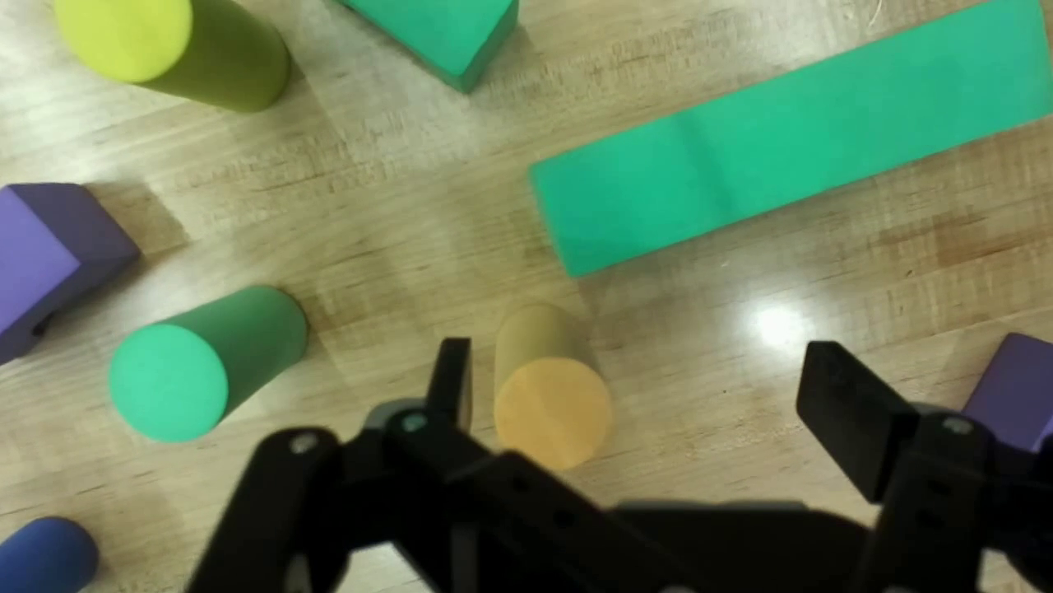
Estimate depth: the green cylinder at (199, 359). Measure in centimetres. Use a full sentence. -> Relative to the camera, the green cylinder at (199, 359) sits at a depth of 19 cm.
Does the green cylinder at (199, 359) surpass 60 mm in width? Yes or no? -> No.
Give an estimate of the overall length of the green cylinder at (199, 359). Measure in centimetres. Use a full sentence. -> A ruler laid along the green cylinder at (199, 359) would read about 8 cm.
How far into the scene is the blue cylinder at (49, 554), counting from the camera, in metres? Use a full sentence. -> Seen from the camera, the blue cylinder at (49, 554) lies at a depth of 0.26 m.
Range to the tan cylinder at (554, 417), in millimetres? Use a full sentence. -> In camera coordinates, the tan cylinder at (554, 417) has a depth of 185 mm.
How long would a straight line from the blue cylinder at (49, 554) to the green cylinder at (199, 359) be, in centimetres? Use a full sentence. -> A string stretched from the blue cylinder at (49, 554) to the green cylinder at (199, 359) would measure 15 cm.
